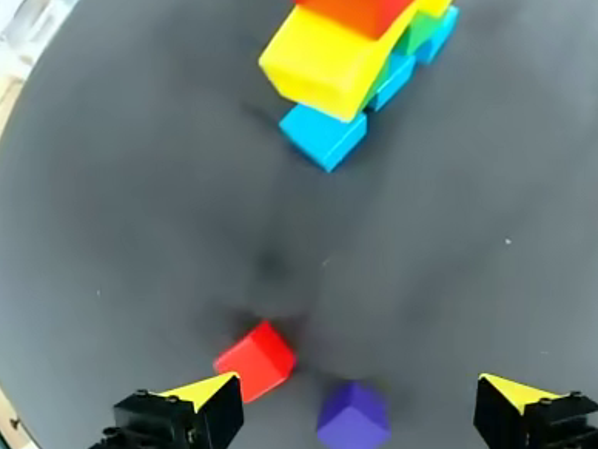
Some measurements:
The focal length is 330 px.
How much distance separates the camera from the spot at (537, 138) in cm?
Close to 15.1 cm.
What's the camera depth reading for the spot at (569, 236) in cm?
It's 14.6 cm away.
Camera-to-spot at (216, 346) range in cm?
It's roughly 19.1 cm from the lens.
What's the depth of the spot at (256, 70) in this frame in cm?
Depth: 18.6 cm.
